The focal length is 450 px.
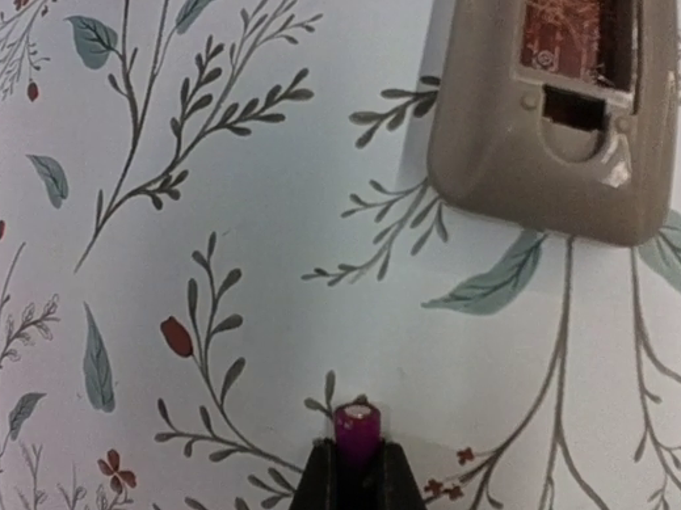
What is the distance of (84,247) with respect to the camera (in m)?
0.12

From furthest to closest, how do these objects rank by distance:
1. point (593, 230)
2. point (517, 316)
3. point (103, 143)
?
1. point (103, 143)
2. point (517, 316)
3. point (593, 230)

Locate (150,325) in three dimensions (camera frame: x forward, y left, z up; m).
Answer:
(0.111, 0.050, -0.019)

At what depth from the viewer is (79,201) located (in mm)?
116

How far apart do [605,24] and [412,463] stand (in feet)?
0.35

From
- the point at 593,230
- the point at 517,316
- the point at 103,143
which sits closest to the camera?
the point at 593,230

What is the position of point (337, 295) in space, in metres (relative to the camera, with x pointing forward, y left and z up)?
(0.099, 0.001, -0.009)

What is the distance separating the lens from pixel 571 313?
0.288 feet

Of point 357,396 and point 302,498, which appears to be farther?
point 357,396

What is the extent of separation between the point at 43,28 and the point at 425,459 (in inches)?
7.13

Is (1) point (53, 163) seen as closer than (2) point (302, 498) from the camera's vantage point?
No

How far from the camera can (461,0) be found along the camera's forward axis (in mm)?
76

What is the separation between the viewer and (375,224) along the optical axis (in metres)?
0.10

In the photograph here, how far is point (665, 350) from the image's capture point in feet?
0.27

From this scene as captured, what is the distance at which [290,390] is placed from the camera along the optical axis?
0.336 ft

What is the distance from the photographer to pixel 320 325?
0.10 metres

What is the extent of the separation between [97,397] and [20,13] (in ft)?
0.48

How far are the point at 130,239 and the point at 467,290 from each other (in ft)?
0.28

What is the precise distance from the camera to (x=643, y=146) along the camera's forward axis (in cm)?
6.5

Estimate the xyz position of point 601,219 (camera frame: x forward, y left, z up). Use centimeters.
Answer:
(6.9, -4.5, 0.6)

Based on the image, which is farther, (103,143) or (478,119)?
(103,143)

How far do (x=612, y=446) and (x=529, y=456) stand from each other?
0.067ft
